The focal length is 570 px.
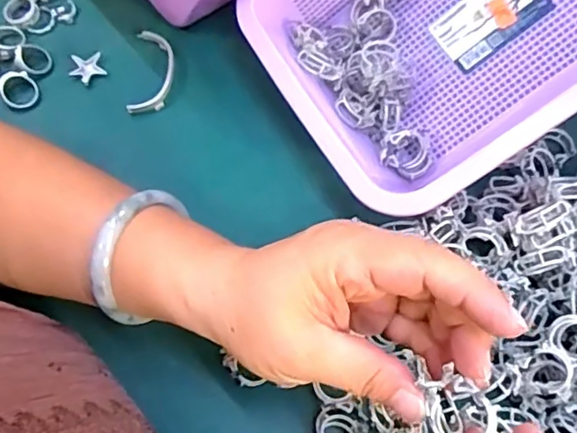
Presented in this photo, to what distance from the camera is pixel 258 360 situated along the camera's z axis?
0.23m

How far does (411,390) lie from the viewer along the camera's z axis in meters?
0.22

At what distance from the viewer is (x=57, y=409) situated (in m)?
0.22

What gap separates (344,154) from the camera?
0.34 m

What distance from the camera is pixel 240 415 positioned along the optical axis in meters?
0.32

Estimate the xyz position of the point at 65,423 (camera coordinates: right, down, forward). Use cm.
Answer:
(-8.8, 8.3, 22.1)

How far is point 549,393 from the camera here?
292 millimetres

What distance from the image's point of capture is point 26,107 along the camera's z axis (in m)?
0.39

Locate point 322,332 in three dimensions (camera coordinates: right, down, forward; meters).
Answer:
(0.014, 0.046, 0.220)

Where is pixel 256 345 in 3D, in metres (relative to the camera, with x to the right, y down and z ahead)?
(-0.012, 0.053, 0.225)

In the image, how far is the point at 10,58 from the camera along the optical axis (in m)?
0.40

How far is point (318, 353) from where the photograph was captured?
219 millimetres
